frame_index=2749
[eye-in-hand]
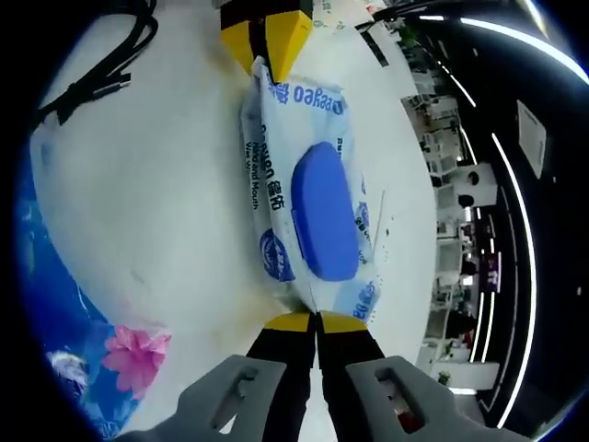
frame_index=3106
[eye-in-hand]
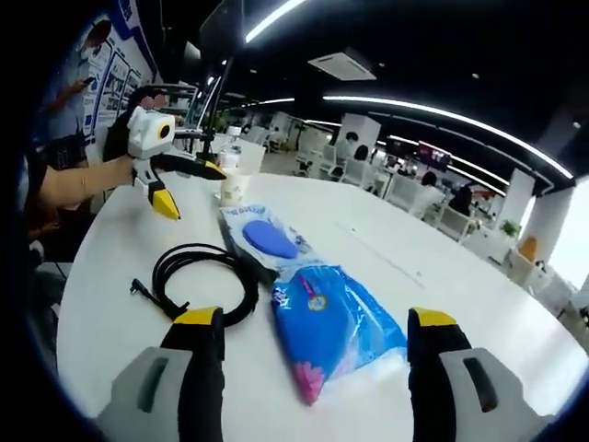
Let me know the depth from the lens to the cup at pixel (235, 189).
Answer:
Close to 38.2 cm.
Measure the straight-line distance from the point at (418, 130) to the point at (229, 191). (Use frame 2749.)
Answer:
Around 528.9 cm, point to point.
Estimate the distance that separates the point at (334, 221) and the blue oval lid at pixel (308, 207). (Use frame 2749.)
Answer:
That's roughly 2.9 cm.
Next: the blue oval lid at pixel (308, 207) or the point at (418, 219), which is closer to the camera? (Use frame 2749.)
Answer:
The closer one is the blue oval lid at pixel (308, 207).
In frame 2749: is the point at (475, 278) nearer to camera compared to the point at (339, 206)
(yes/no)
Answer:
no
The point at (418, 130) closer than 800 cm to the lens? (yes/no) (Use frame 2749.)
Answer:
yes
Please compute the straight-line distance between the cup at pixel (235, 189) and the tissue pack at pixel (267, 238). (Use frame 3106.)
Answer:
~14.7 cm
